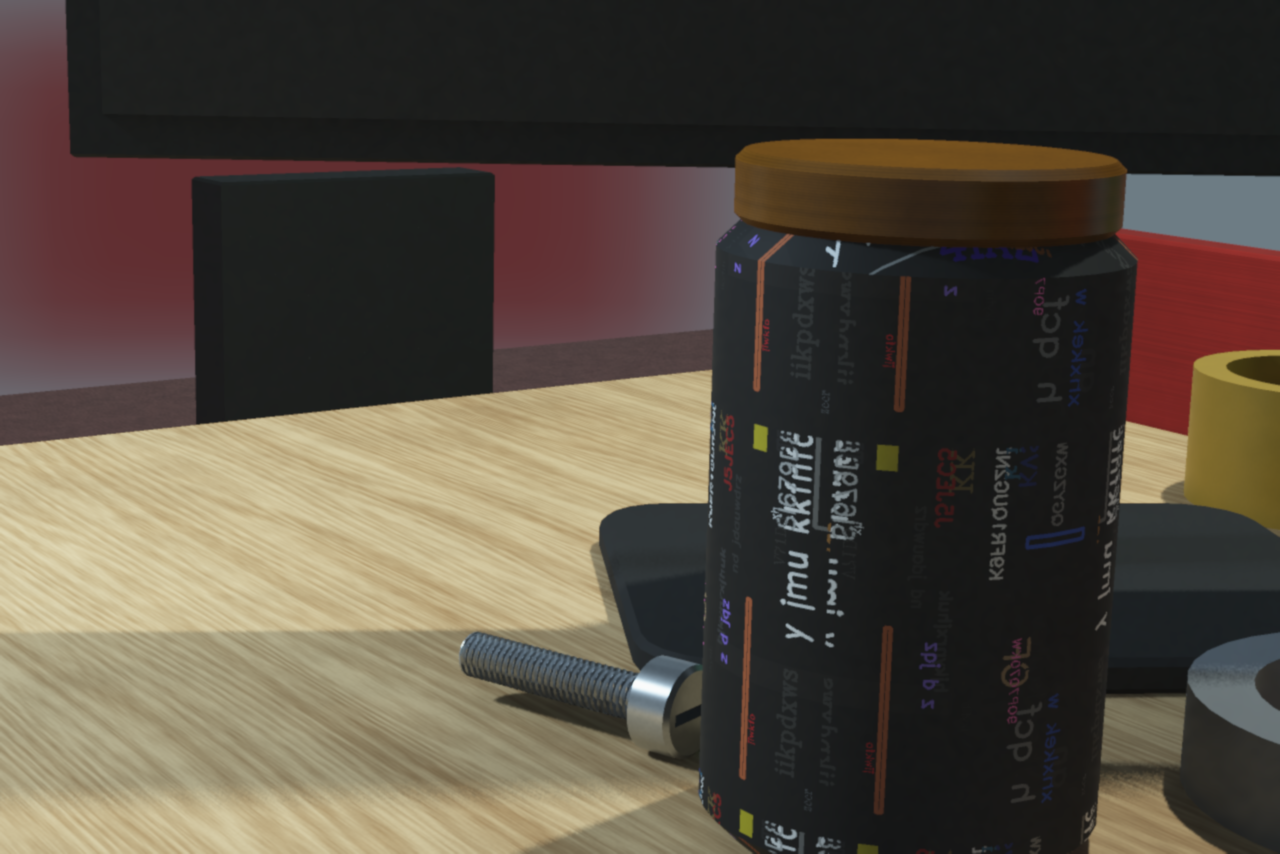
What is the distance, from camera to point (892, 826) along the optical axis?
0.42m

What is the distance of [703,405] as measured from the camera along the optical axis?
916 millimetres

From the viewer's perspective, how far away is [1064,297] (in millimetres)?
403

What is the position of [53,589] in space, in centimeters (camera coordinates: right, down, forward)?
(-17.3, 4.8, 62.2)

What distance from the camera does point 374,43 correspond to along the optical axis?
57.7 centimetres

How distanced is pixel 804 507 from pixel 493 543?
0.28m

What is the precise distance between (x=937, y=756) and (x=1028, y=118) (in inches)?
9.60

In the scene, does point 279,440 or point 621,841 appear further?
point 279,440

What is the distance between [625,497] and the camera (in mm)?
750

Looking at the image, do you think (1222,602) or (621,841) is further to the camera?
(1222,602)

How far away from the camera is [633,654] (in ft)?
1.84

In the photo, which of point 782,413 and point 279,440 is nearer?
point 782,413

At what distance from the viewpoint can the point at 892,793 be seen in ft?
1.37

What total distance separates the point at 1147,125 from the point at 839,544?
24.4cm

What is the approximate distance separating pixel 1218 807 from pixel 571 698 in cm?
15.3

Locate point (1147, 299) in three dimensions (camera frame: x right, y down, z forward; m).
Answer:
(0.483, -0.121, 2.005)

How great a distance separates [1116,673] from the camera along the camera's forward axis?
550 millimetres

